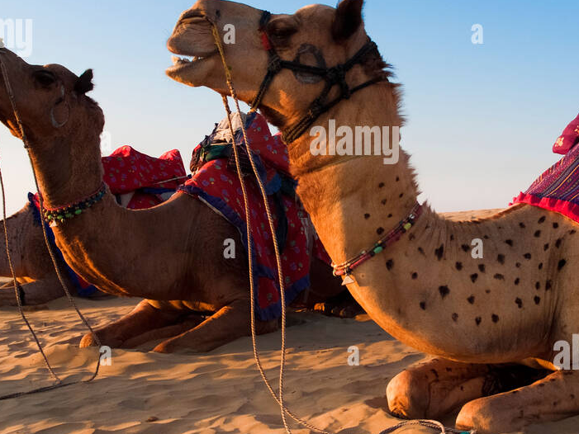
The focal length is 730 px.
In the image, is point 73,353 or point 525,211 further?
point 73,353

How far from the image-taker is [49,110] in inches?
221

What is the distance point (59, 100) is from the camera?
18.7 feet

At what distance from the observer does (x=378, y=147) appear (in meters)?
3.20

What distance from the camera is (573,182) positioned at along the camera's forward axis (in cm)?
378

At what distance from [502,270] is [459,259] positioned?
0.24m

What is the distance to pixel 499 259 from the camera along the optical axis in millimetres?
3409

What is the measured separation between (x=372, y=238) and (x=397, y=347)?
9.63ft

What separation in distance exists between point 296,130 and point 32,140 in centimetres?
302

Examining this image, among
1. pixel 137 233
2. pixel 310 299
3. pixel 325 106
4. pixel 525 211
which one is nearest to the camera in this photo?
pixel 325 106

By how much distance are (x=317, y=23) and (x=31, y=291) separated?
719 cm

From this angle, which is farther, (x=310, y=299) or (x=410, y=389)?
(x=310, y=299)

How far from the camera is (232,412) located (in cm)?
433

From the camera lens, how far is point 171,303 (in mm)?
7262

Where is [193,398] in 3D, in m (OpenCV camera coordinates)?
(-0.59, 1.14, 4.74)

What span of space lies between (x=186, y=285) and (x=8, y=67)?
2.37 metres

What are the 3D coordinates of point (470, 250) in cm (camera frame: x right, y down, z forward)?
(84, 16, 337)

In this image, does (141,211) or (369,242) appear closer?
(369,242)

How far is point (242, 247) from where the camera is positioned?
6908 mm

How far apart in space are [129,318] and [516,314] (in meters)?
4.37

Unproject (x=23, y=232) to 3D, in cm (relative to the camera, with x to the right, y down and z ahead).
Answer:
(-331, 18, 953)

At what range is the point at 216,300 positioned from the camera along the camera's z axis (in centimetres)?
676

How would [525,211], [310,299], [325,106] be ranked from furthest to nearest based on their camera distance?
[310,299] → [525,211] → [325,106]
